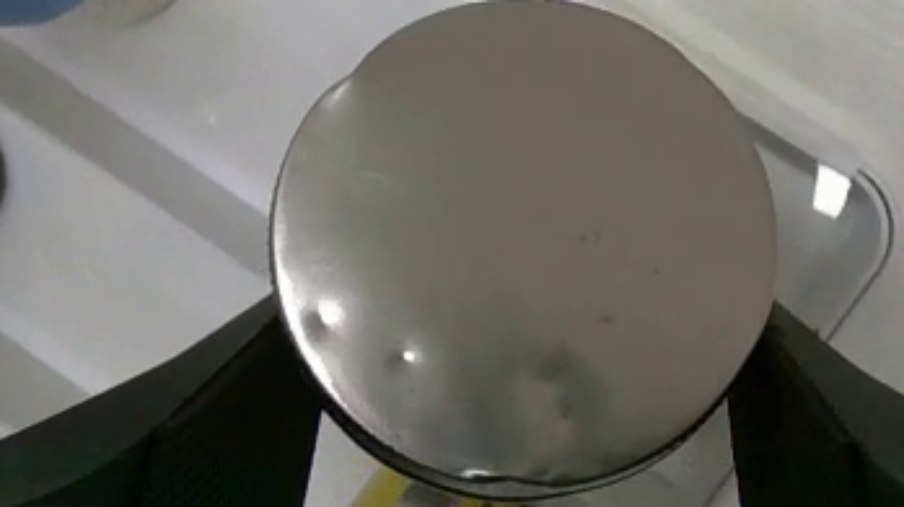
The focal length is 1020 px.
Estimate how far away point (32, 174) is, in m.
0.299
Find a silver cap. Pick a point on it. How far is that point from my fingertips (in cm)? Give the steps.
Where the fingertips would meet: at (527, 304), depth ≈ 14.9 cm
Silver cap: at (524, 241), depth ≈ 11.5 cm
Forward = object depth - fingertip depth = 11.5 - 14.9 = -3.4 cm
Right of the fingertips ≈ 0.1 cm
Down from the fingertips ≈ -1.1 cm
Straight-line distance = sqrt(forward^2 + right^2 + down^2) = sqrt((-3.4)^2 + 0.1^2 + (-1.1)^2) = 3.6 cm
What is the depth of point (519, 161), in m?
0.117
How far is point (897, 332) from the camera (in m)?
0.268
